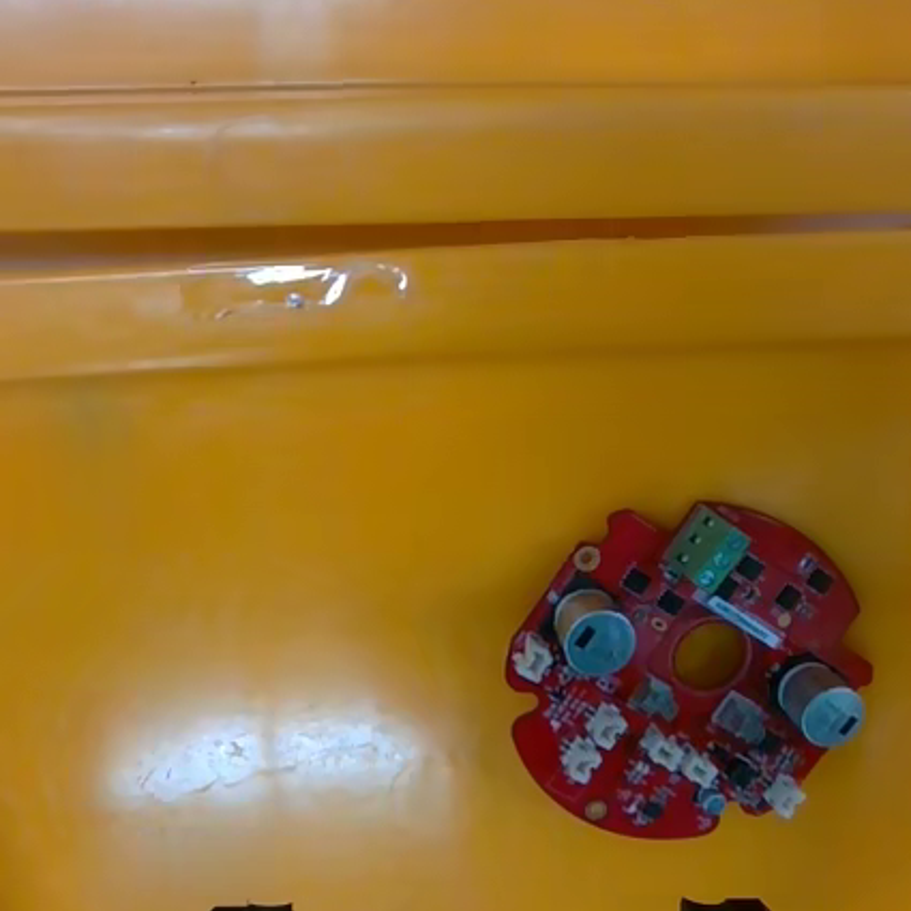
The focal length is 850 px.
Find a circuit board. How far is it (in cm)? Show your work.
Pixel: (687, 671)
Edge pixels: (514, 689), (853, 653)
Size in pixels = √((853 − 514)² + (689 − 653)²) = 341 px
Actual size ≈ 8.7 cm
Depth = focal length × actual size / size in pixels = 850 × 8.7 / 341 = 21.7 cm
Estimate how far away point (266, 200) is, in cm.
11.0
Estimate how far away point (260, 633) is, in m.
0.209
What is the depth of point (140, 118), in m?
0.106
